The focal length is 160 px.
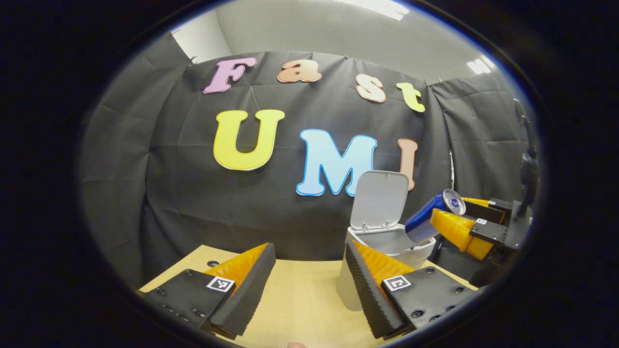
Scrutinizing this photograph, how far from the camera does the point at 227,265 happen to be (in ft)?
0.29

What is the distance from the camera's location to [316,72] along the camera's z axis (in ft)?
2.26

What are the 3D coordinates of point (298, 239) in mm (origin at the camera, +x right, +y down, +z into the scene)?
(-41, 326, 684)

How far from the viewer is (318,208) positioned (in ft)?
2.25

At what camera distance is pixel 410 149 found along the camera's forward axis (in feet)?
2.38

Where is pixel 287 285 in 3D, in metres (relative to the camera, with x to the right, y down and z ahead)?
(-0.075, 0.466, 0.465)

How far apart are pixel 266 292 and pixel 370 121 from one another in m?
0.99

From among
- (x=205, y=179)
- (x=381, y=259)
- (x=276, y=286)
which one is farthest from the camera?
(x=205, y=179)

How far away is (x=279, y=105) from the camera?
0.67 m

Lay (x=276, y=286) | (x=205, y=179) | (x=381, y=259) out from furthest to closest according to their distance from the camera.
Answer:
(x=205, y=179)
(x=276, y=286)
(x=381, y=259)

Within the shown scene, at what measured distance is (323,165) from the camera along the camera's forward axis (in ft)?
2.21

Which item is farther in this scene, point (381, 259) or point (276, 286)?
point (276, 286)

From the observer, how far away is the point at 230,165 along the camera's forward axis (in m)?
0.64

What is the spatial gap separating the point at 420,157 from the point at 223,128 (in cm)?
111.5

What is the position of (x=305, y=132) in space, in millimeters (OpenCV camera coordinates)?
(-4, -242, 668)

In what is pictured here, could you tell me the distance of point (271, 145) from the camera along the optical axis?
0.66 m

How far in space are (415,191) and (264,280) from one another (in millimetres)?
934

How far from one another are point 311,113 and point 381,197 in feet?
1.74

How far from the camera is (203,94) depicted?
611 millimetres

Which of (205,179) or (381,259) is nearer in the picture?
(381,259)

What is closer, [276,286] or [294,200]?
[276,286]

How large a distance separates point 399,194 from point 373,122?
1.561 feet

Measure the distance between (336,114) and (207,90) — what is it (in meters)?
0.76
